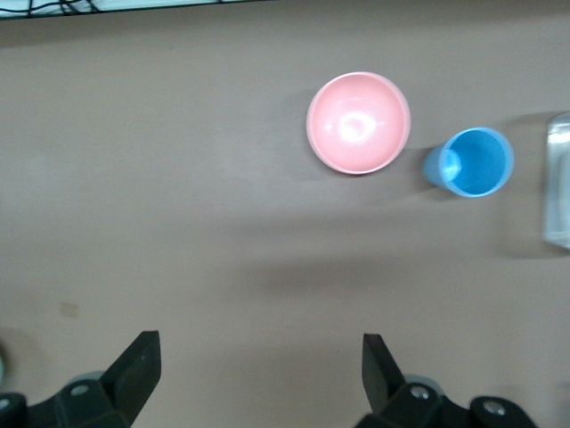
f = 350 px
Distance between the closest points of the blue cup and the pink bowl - 3 cm
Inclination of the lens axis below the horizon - 84 degrees
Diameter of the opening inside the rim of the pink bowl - 12 cm
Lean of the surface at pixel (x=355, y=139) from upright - 86 degrees
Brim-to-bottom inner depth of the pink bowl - 4 cm
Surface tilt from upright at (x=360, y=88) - 41 degrees
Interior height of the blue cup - 10 cm
